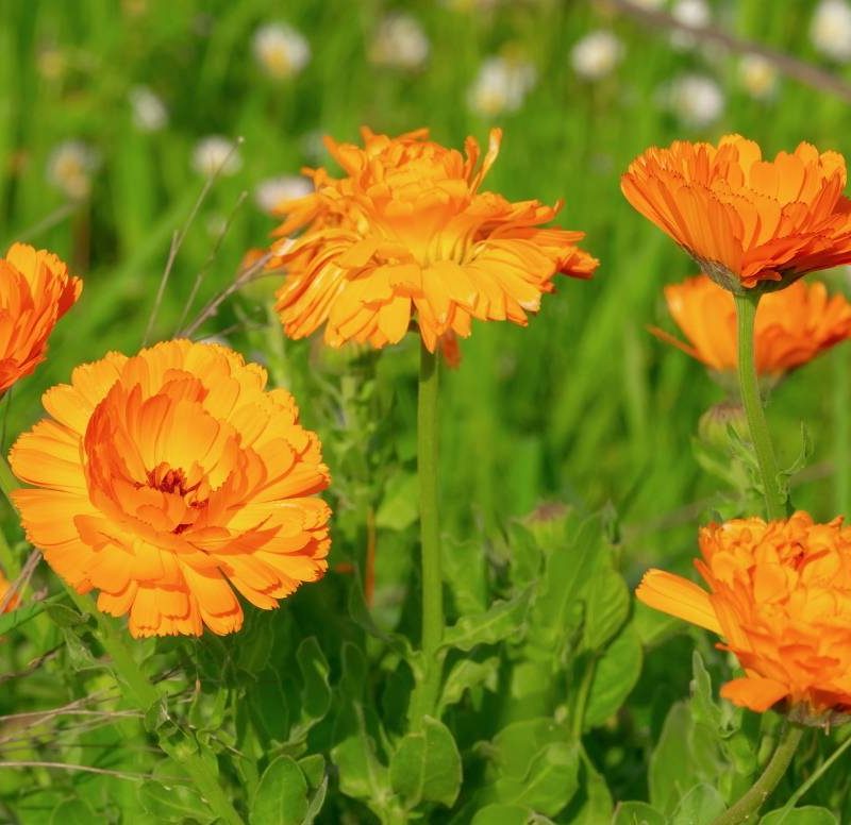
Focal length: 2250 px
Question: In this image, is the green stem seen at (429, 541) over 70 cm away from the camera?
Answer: no

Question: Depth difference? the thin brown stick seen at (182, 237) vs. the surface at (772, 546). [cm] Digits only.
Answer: 11.6

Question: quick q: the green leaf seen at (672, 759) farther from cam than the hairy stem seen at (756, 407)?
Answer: yes

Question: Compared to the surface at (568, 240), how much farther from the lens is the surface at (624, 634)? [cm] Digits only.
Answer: 8.6

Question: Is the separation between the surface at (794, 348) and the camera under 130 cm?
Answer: yes

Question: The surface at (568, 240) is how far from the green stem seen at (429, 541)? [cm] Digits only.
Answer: 6.6

